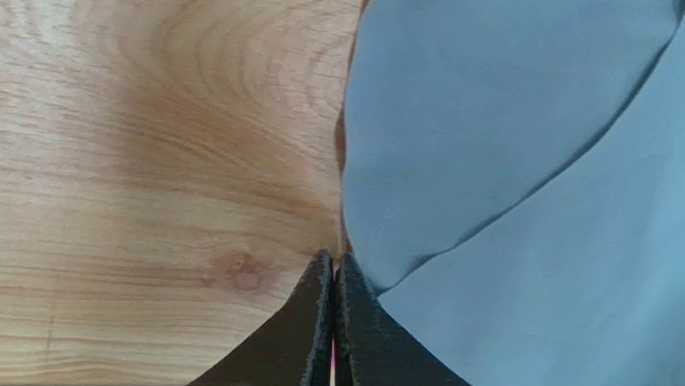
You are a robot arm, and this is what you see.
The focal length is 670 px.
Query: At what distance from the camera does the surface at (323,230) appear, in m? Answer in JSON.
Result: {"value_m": 0.153}
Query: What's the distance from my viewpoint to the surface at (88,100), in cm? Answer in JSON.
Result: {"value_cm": 12.9}
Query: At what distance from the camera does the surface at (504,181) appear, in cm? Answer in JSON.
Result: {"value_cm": 15.7}
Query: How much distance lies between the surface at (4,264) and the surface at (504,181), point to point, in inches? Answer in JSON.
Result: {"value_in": 4.4}
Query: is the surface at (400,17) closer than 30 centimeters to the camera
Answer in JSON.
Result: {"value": true}
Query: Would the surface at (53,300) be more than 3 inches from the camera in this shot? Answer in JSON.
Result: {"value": true}
